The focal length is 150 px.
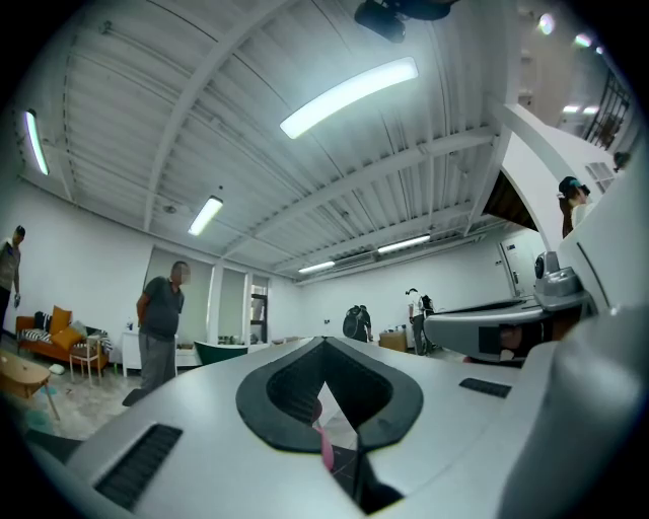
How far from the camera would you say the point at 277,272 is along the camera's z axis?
16.076 feet

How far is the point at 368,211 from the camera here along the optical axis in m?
2.687

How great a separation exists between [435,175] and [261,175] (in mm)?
2548

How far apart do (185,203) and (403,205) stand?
3.789 metres

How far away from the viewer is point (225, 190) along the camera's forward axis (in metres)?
1.894

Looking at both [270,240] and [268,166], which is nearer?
[268,166]

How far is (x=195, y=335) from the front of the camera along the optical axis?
2.734 m

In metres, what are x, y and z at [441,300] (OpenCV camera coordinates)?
(3.202, 1.103, 3.505)

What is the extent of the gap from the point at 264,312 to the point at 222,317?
4.762 feet

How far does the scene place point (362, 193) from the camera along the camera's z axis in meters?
2.253

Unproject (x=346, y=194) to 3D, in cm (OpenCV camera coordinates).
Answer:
(34.8, -103.4, 226.7)

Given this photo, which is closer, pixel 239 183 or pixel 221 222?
pixel 239 183

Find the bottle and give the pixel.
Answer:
[325, 446]

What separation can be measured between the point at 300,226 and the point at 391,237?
7.491 feet

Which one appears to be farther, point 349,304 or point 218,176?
point 349,304

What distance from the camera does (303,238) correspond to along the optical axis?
137.72 inches

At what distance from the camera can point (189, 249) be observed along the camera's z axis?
9.849ft

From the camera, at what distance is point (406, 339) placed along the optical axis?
340.7 cm
